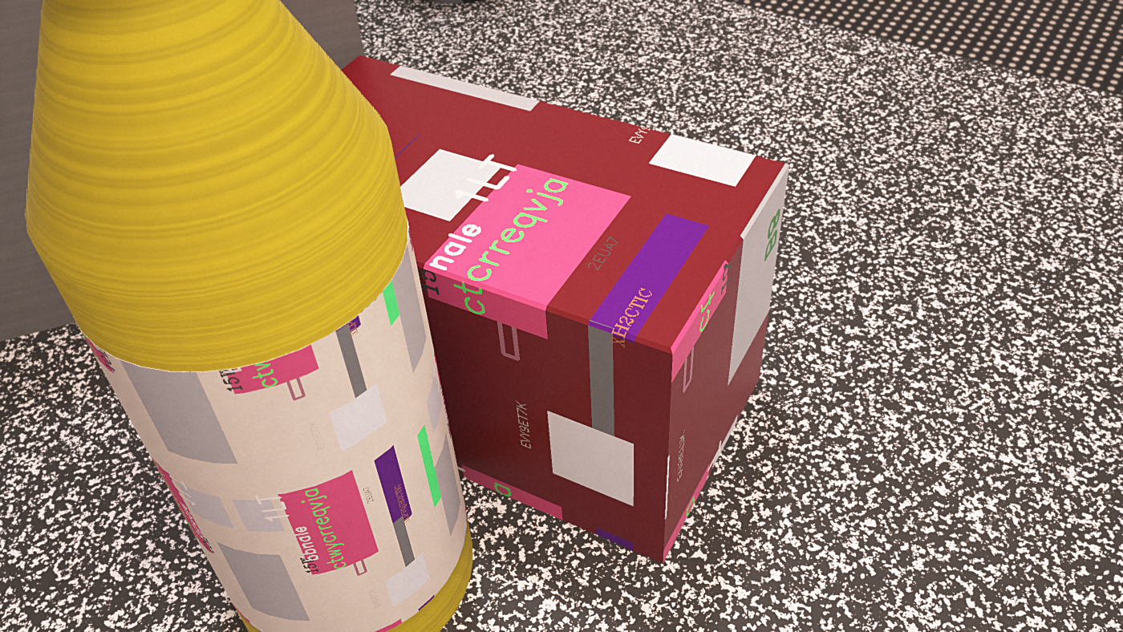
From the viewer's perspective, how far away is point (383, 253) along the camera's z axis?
0.164 metres

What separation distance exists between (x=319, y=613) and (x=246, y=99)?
0.386ft

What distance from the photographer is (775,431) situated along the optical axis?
10.82 inches

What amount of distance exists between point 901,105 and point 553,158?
20.7 centimetres

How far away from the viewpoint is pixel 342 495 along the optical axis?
18.5cm

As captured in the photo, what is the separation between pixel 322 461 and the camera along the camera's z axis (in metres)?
0.176

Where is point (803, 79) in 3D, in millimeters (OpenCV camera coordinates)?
(100, -98, 406)

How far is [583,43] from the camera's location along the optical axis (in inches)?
17.13

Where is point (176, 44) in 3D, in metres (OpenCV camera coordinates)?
(-0.052, -0.037, 0.133)

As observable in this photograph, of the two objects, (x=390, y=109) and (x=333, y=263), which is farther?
(x=390, y=109)

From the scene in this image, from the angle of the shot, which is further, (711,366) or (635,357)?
(711,366)

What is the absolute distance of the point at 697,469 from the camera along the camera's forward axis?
248 millimetres

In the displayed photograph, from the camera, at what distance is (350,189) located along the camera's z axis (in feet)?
0.501

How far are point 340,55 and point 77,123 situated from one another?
162mm

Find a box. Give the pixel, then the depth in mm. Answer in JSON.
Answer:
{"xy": [582, 295], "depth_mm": 204}

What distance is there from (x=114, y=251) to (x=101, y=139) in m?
0.016

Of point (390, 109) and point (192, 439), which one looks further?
point (390, 109)

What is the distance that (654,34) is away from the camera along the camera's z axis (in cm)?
43.8
